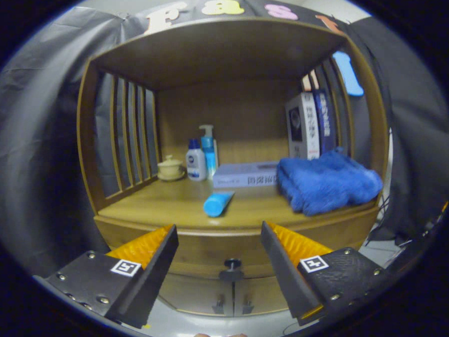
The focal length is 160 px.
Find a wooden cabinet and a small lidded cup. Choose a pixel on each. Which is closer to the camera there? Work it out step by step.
Wooden cabinet: pixel (226, 128), depth ≈ 52.5 cm
Small lidded cup: pixel (170, 168), depth ≈ 46.6 cm
Comparison: 46.6 < 52.5
Answer: small lidded cup
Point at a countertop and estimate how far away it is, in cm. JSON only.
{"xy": [176, 205], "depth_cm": 29.4}
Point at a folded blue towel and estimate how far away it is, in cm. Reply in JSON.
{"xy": [327, 180], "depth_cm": 20.0}
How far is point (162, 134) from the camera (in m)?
0.549
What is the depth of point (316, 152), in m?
0.345
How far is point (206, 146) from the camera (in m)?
0.462
